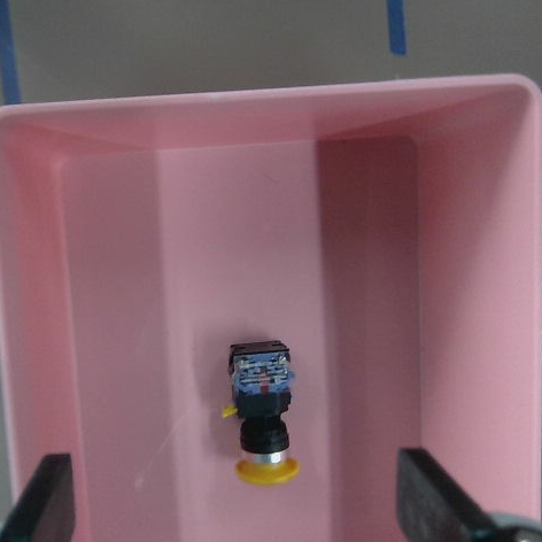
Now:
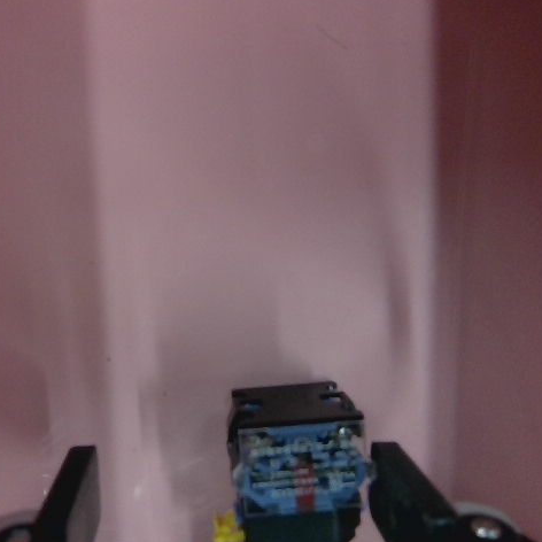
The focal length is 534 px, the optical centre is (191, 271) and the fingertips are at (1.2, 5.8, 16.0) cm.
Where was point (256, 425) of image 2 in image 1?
[242, 354]
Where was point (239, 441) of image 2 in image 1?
[234, 363]
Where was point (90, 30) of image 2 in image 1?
[161, 180]
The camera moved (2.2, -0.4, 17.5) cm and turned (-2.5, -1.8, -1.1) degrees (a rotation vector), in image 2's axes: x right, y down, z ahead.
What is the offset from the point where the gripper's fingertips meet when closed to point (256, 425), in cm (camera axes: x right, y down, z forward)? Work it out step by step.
Same point in image 1: (242, 354)
Lens distortion: small
With the camera's turn undone = (242, 354) rotated by (2.5, 1.8, 1.1) degrees = (257, 332)
Parallax in y = 332 - 425 = -93 px
Pixels from centre = 332 - 271 = 61 px
Depth = (focal length * move down - pixels from centre * move ahead) / parallax = (534 * (-0.4) - 61 * 17.5) / (-93) = (-213.6 - 1067.5) / (-93) = -1281.1 / (-93) = 13.8 cm
Right of the camera = (x - centre x) * depth / focal length = (256 - 191) * 13.8 / 534 = 1.7 cm
Down from the camera = (y - centre y) * depth / focal length = (425 - 271) * 13.8 / 534 = 4.0 cm
Offset = (right, down, depth) - fingertips = (1.7, 4.0, 13.8) - (1.2, 5.8, 16.0) = (0.5, -1.8, -2.2) cm
Between the fingers? no
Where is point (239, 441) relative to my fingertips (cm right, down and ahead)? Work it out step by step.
Same point in image 1: (234, 363)
Lens distortion: small
With the camera's turn undone = (234, 363) rotated by (2.5, 1.8, 1.1) degrees = (249, 340)
Parallax in y = 340 - 441 = -101 px
Pixels from centre = 340 - 271 = 69 px
Depth = (focal length * move down - pixels from centre * move ahead) / parallax = (534 * (-0.4) - 69 * 17.5) / (-101) = (-213.6 - 1207.5) / (-101) = -1421.1 / (-101) = 14.1 cm
Right of the camera = (x - centre x) * depth / focal length = (239 - 191) * 14.1 / 534 = 1.3 cm
Down from the camera = (y - centre y) * depth / focal length = (441 - 271) * 14.1 / 534 = 4.5 cm
Offset = (right, down, depth) - fingertips = (1.3, 4.5, 14.1) - (1.2, 5.8, 16.0) = (0.1, -1.3, -1.9) cm
Between the fingers? maybe
